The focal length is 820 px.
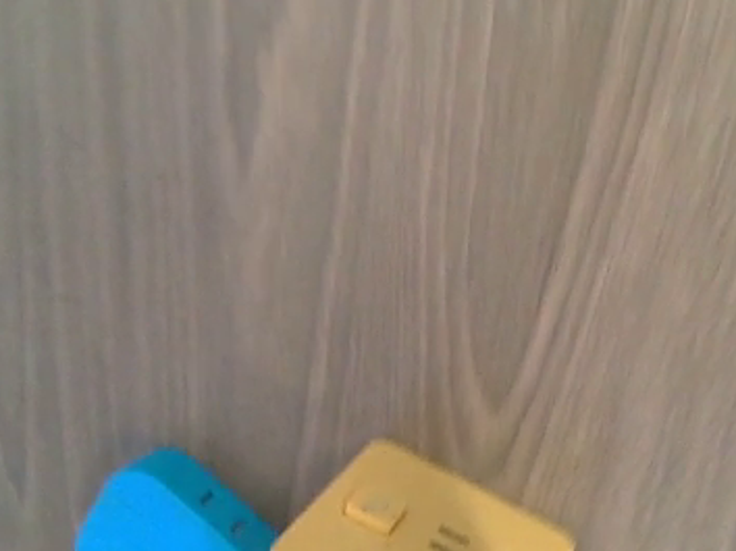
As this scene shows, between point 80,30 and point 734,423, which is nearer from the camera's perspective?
point 734,423

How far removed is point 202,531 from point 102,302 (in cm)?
7.3

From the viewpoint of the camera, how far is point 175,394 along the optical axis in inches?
9.59

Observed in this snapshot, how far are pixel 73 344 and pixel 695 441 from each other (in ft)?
0.60

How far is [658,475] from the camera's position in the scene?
18.7cm

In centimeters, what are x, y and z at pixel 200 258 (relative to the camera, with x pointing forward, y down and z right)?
(22.6, -0.4, -4.5)

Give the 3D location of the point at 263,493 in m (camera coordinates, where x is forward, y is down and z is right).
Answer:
(0.240, 0.065, -0.031)

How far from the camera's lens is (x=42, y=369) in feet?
0.86

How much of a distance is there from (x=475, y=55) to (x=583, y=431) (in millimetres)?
90

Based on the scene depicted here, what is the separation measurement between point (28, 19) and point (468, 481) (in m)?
0.17

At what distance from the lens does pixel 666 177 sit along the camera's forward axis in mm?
171

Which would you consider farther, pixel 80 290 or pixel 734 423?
pixel 80 290

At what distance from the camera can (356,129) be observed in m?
0.20

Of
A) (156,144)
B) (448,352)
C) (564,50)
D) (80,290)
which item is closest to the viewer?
(564,50)

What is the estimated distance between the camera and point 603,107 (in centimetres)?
17.3

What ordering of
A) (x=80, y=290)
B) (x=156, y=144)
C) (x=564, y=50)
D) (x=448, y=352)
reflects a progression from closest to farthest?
(x=564, y=50) < (x=448, y=352) < (x=156, y=144) < (x=80, y=290)

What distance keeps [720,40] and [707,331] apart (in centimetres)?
6.0

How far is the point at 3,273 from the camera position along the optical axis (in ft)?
0.85

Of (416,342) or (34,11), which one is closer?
(416,342)

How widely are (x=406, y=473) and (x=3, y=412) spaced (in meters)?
0.15

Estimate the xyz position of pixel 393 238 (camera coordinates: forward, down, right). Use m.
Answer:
(0.201, -0.009, 0.007)

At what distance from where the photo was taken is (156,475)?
0.775 ft

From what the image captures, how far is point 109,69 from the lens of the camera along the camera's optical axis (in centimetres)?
22.3
